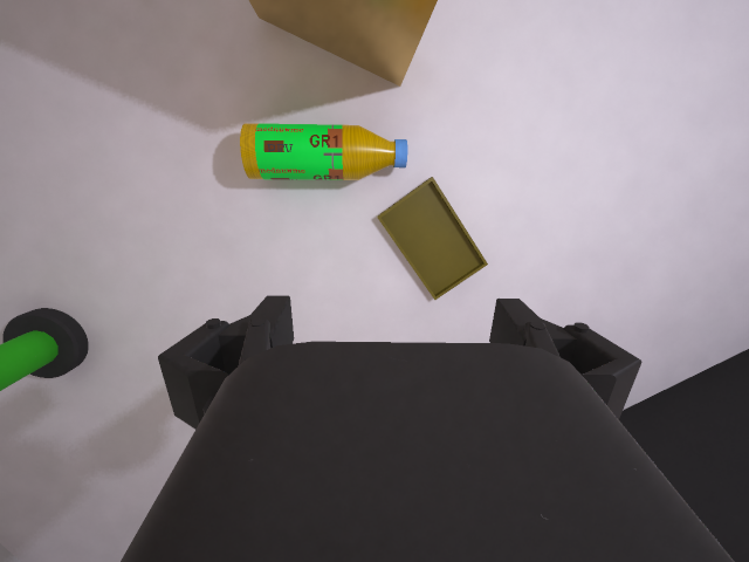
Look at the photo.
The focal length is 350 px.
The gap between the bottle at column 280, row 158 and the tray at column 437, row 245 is 3.1 centimetres.
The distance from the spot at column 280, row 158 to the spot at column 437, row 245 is 21.4 centimetres.
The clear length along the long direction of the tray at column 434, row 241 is 12.6 centimetres.
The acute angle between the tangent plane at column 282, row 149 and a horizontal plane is 1°.
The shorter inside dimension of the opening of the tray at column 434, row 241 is 7.5 centimetres.
